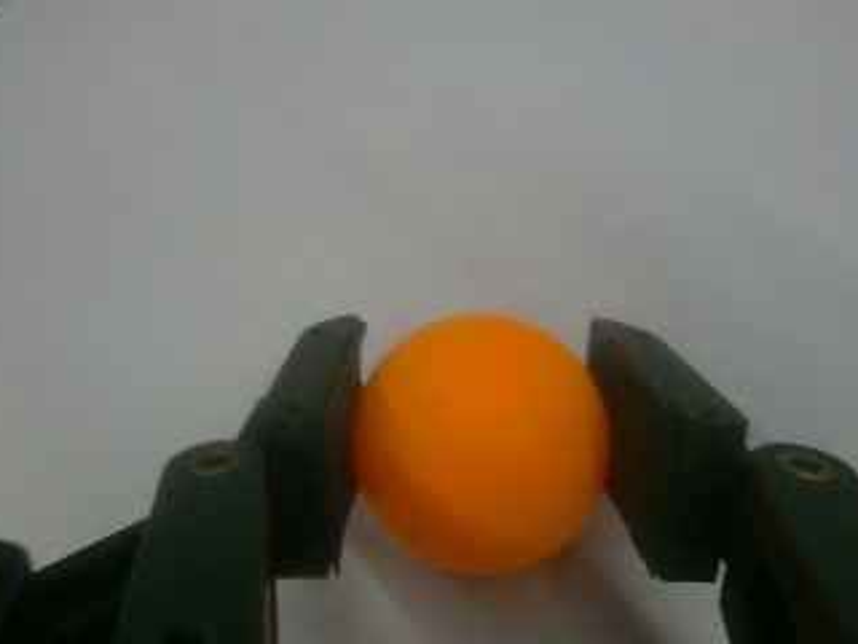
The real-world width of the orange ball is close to 3.5 cm.
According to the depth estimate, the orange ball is 7.1 cm from the camera.
